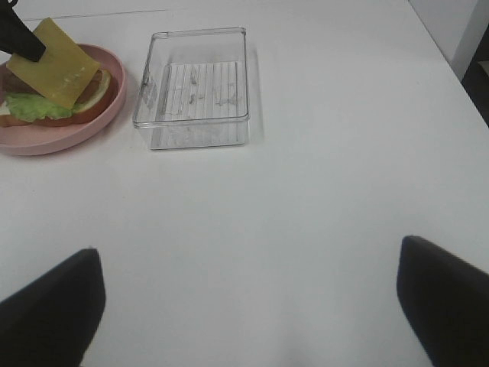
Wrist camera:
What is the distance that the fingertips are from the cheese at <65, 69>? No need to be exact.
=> 44 centimetres
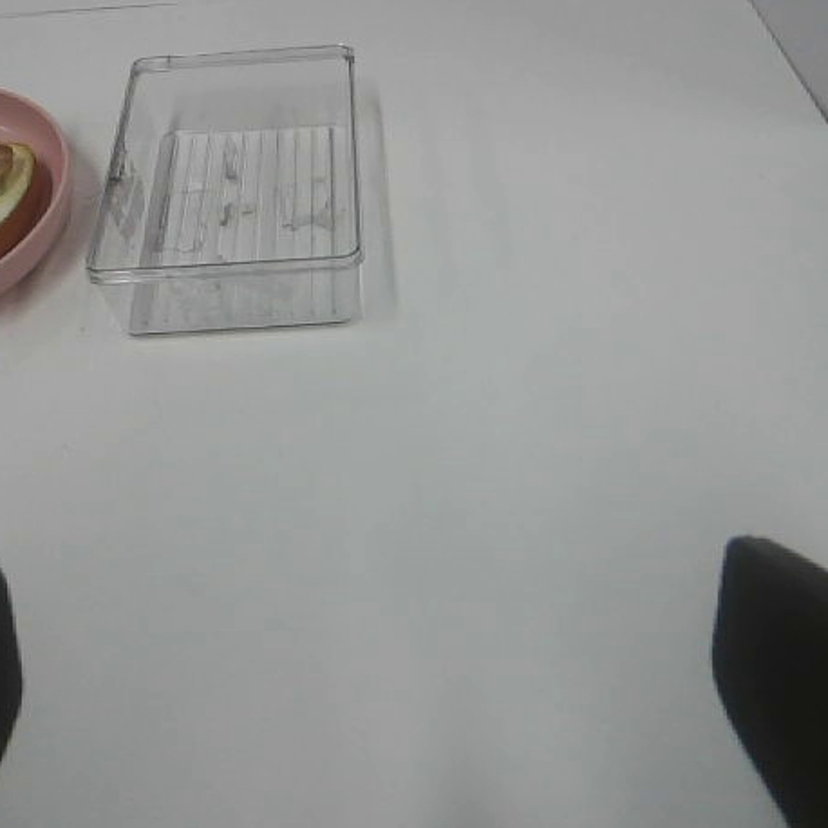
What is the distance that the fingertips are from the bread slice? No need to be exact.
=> 43 centimetres
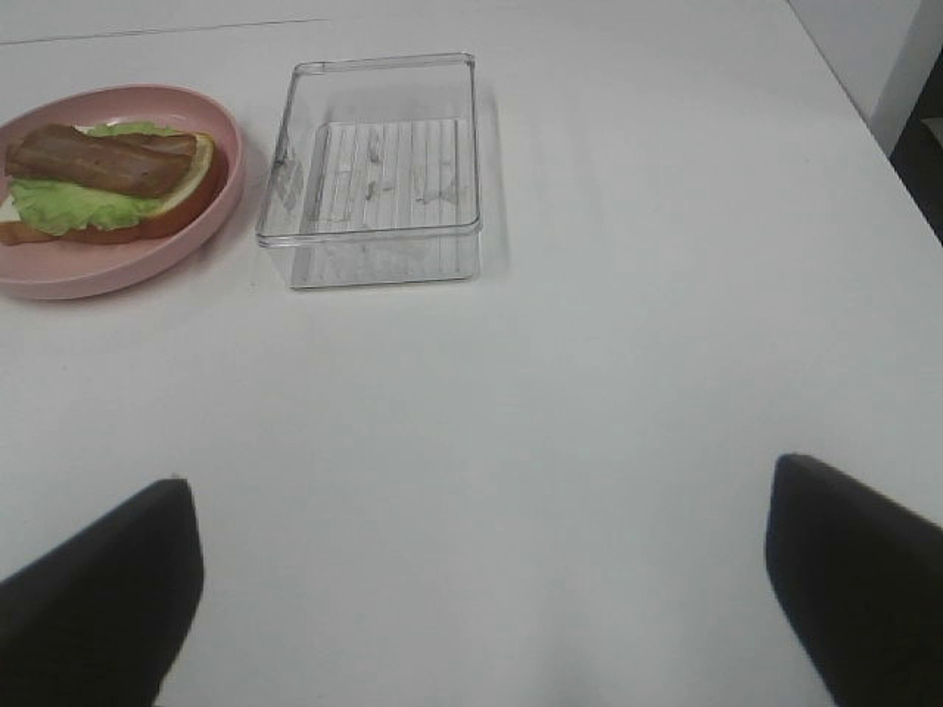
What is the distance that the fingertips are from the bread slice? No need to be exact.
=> 43 centimetres
